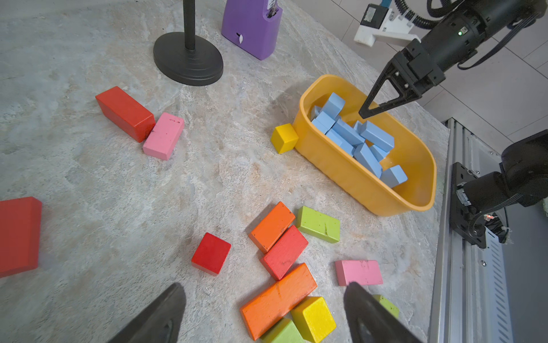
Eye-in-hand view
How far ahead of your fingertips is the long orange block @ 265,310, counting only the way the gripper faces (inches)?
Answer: ~2.1 inches
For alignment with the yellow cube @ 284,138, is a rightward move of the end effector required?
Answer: Yes
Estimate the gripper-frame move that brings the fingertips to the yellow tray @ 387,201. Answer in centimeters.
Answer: Right 17.3 centimeters / down 6.5 centimeters / forward 16.9 centimeters
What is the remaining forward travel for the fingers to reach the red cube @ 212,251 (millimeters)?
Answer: ~73 millimeters
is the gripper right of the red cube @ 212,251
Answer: Yes
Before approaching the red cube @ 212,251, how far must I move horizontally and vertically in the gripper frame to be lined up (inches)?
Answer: Left 2.1 inches / down 2.1 inches
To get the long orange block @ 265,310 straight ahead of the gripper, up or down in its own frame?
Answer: Down
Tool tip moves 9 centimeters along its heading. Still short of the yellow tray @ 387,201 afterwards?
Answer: Yes
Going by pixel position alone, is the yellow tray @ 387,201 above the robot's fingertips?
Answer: Yes
